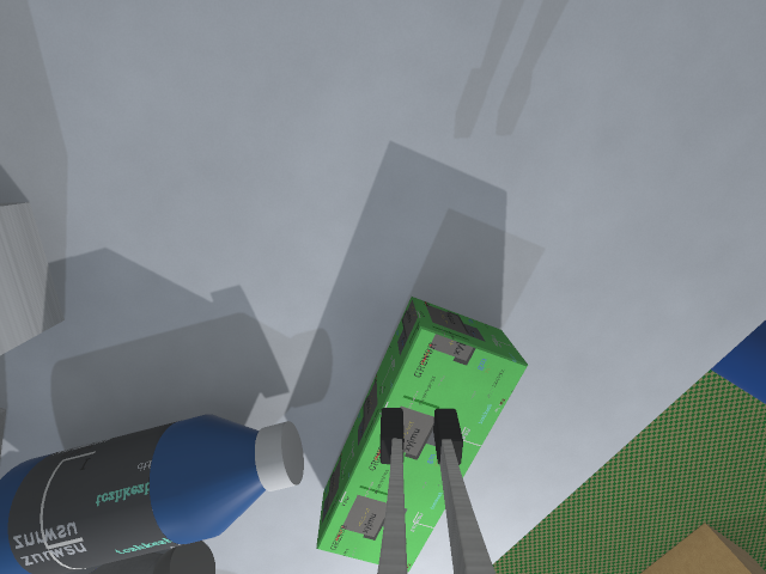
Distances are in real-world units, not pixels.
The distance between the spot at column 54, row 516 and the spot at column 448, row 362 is 18.5 cm.
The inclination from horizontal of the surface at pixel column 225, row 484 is 34 deg.
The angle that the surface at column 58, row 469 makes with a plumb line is 13 deg.
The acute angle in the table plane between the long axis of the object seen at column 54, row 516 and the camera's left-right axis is 15 deg.
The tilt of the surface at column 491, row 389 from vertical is 90 deg.
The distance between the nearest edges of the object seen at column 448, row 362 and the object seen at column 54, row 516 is 2.0 cm.
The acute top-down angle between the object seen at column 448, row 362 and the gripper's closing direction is 68 deg.
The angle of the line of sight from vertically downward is 19 deg.
